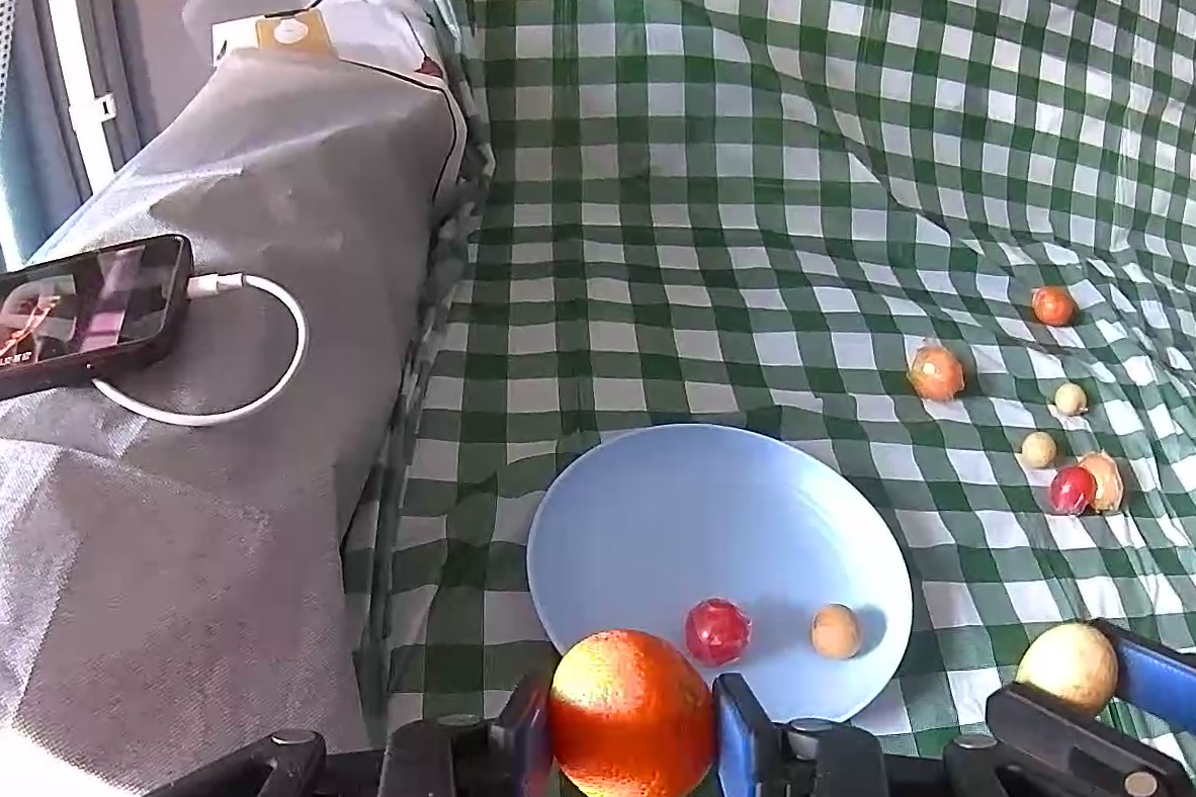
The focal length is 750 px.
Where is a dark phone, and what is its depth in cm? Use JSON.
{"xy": [33, 329], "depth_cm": 21.4}
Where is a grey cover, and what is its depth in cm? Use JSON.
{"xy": [185, 480], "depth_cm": 22.3}
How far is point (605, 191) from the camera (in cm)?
63.0
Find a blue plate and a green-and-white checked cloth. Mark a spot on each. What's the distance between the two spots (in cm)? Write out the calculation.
Blue plate: at (661, 511), depth: about 41.0 cm
Green-and-white checked cloth: at (762, 137), depth: about 61.0 cm
Difference in the image plane: about 34.7 cm
Depth difference = 61.0 - 41.0 = 20.0 cm
Distance = sqrt(difference in the image plane^2 + depth difference^2) = sqrt(34.7^2 + 20.0^2) = 40.1 cm
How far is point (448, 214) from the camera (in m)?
0.55
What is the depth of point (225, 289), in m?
0.25
